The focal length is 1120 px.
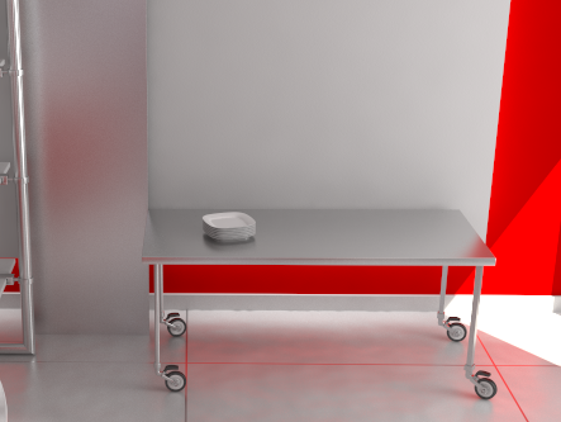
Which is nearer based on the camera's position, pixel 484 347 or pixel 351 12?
pixel 351 12

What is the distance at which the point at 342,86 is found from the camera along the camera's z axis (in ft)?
18.2

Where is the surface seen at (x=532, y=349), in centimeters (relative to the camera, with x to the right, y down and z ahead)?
(126, 70, 581)

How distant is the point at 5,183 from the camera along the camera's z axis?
521 centimetres

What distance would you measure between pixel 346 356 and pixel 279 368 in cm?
37

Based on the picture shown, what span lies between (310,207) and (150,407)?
1.36 meters

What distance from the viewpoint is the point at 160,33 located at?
213 inches

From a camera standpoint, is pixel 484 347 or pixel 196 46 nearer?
pixel 196 46

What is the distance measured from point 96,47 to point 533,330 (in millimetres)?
2693

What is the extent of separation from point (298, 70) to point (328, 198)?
0.66 m

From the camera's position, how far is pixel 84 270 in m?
5.65

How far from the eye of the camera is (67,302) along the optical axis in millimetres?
5701

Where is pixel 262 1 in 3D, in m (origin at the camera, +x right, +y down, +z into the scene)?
(-0.09, -0.98, 5.40)

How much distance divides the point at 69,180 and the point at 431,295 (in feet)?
6.82

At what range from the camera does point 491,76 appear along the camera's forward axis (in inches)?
220

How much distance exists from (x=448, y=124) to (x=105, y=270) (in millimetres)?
1842

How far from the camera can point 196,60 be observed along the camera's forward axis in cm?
545

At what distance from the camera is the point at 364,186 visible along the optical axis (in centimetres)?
571

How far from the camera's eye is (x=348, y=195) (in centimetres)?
572

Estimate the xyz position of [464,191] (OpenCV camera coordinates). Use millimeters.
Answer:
(902, -89, 5757)

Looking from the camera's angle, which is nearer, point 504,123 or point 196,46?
point 196,46
